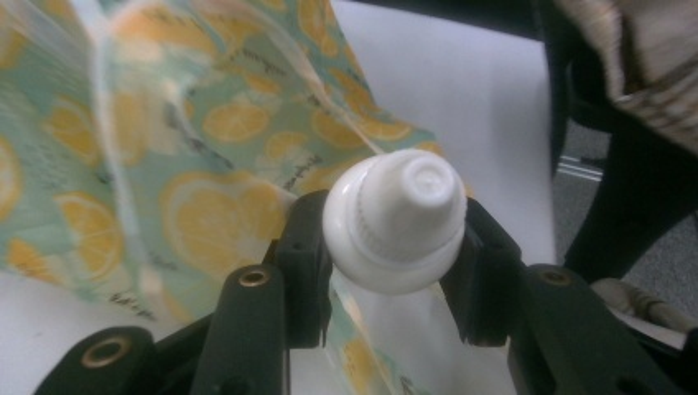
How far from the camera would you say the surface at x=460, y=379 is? ~7 inches
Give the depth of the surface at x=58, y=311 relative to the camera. ~7 inches
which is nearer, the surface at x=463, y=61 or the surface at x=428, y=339 The surface at x=428, y=339
